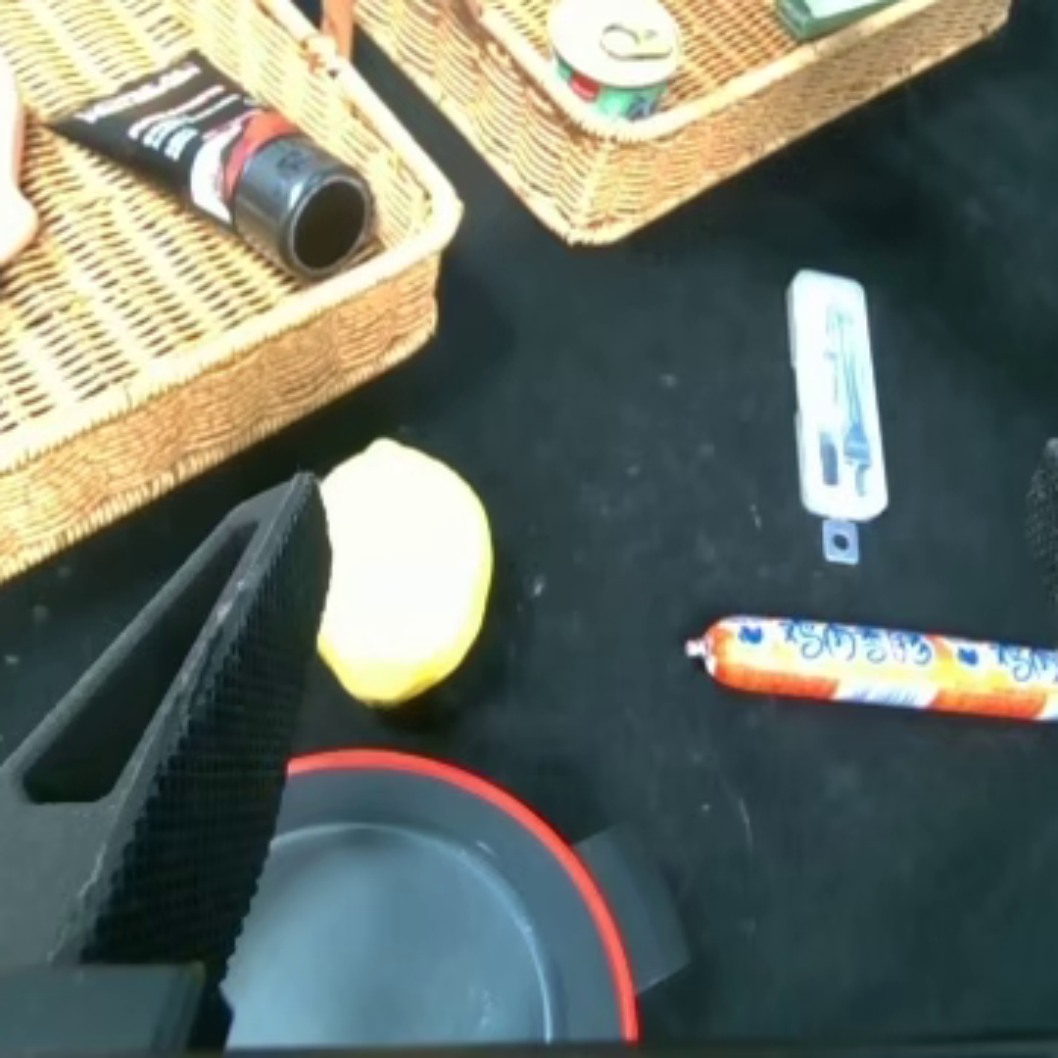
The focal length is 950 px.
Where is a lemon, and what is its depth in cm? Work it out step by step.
Location: (404, 574)
Edges: (405, 445), (405, 703)
Size in pixels = 703 - 445 = 258 px
Actual size ≈ 8.4 cm
Distance = focal length × actual size / size in pixels = 950 × 8.4 / 258 = 30.9 cm
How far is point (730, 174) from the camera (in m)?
0.485
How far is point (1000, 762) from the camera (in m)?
0.379
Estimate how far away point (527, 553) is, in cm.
36.8
